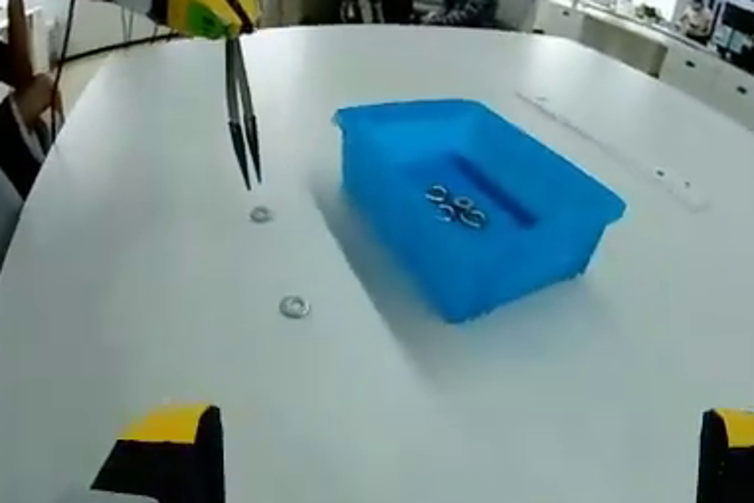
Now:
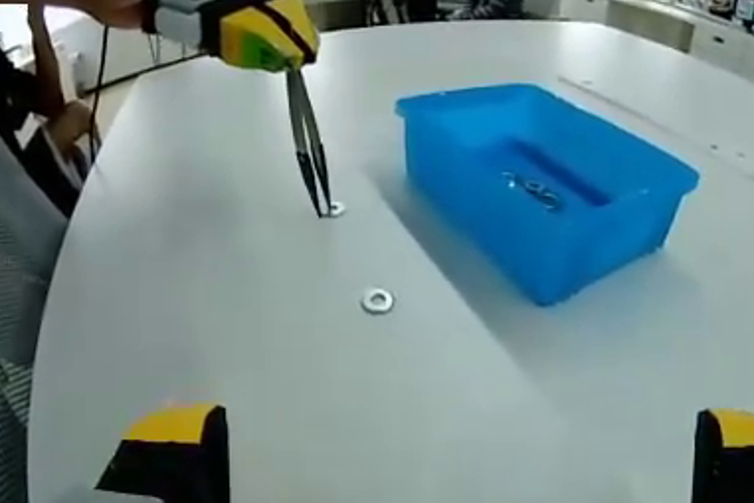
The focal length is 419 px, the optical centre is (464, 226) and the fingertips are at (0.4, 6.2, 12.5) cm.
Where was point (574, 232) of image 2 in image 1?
[494, 252]
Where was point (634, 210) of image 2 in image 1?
[557, 235]
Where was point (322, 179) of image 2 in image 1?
[253, 155]
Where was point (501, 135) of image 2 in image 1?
[440, 149]
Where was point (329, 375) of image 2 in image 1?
[243, 374]
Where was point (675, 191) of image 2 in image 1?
[600, 219]
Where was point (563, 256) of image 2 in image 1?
[479, 275]
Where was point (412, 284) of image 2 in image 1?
[331, 292]
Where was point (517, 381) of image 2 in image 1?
[421, 396]
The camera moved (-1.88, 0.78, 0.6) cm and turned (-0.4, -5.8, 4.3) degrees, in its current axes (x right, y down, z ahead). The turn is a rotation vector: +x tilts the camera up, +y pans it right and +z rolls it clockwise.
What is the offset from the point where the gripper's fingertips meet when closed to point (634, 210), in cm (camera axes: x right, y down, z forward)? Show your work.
In image 1: (557, 235)
Lens distortion: too large to triangulate
Depth ≈ 18.9 cm
Right of the camera ≈ 8.1 cm
Down from the camera ≈ -0.7 cm
From the fingertips = (right, down, depth) - fingertips = (8.1, -0.7, 18.9) - (0.4, 6.2, 12.5) = (7.7, -6.9, 6.4) cm
Between the fingers? no
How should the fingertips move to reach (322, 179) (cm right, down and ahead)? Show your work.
In image 1: (253, 155)
Lens distortion: too large to triangulate
Depth ≈ 22.8 cm
Right of the camera ≈ -8.1 cm
Down from the camera ≈ -2.6 cm
From the fingertips = (right, down, depth) - fingertips = (-8.1, -2.6, 22.8) - (0.4, 6.2, 12.5) = (-8.5, -8.8, 10.3) cm
Between the fingers? no
